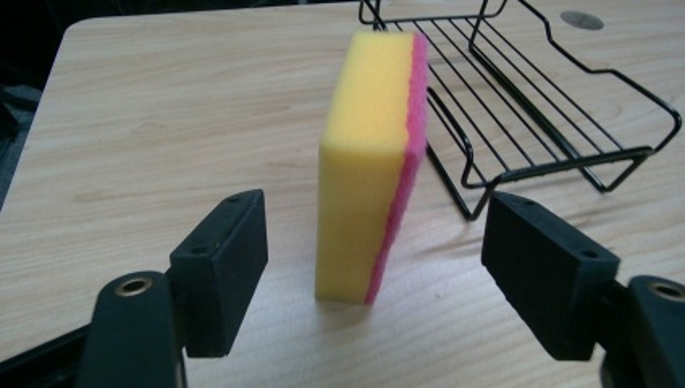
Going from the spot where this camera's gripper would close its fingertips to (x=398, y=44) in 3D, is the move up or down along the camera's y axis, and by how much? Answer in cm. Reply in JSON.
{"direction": "up", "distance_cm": 6.6}

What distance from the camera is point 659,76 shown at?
342 millimetres

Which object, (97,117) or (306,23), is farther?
(306,23)

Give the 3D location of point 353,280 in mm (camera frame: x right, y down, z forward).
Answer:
(5, 39, 160)

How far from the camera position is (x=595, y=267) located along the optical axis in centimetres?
6.7

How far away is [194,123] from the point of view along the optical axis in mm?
257

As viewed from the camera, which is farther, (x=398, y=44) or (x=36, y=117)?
(x=36, y=117)

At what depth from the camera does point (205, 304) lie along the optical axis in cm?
7.1

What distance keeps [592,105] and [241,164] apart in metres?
0.300

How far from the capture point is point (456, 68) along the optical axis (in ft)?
1.073

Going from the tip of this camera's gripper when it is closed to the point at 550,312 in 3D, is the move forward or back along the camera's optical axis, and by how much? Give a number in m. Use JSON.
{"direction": "back", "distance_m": 0.038}

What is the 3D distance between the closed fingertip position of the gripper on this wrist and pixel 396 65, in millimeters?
56

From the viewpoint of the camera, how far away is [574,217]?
226mm

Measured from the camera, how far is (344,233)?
13.2 centimetres

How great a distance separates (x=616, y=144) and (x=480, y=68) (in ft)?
0.426

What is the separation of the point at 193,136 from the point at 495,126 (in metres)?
0.230

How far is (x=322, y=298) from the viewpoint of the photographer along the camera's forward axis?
0.181m

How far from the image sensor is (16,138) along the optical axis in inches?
41.92

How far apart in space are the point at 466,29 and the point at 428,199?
24.6 centimetres

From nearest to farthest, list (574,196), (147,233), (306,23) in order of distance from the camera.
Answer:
(147,233)
(574,196)
(306,23)

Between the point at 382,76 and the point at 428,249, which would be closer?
the point at 382,76

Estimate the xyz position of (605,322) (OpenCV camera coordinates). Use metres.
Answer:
(0.052, 0.025, 0.068)

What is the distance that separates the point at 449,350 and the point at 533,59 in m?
0.308

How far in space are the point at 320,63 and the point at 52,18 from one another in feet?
3.961

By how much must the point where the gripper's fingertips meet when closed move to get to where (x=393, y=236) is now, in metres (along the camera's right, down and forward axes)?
(0.009, 0.008, 0.017)

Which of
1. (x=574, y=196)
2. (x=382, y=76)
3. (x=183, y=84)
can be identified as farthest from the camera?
(x=183, y=84)

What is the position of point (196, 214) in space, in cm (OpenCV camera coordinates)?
(-8.7, 1.2, 20.8)
